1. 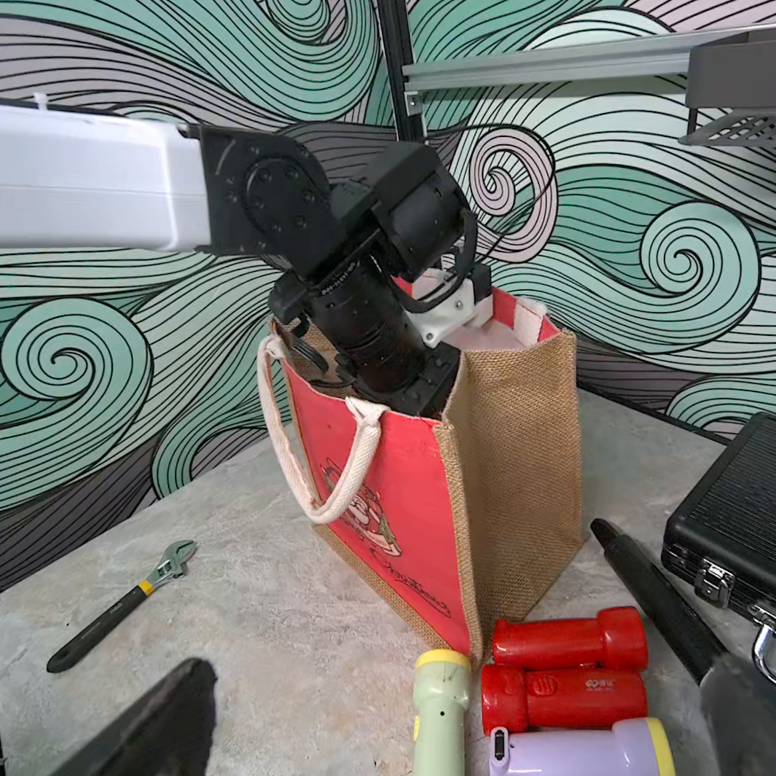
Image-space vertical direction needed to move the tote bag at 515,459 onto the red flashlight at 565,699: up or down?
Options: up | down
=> down
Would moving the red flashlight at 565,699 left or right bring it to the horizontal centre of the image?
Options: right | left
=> left
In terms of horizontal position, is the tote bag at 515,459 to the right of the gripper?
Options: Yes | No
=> Yes
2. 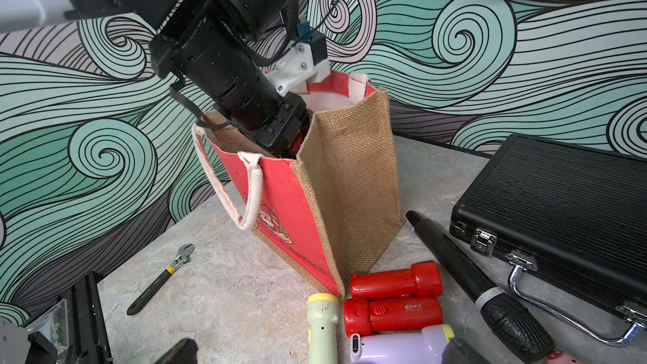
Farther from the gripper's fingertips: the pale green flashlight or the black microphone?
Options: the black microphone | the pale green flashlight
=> the black microphone
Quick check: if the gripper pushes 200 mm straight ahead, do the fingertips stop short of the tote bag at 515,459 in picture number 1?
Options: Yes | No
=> Yes
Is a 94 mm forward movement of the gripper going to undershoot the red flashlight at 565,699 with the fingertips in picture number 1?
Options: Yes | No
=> Yes
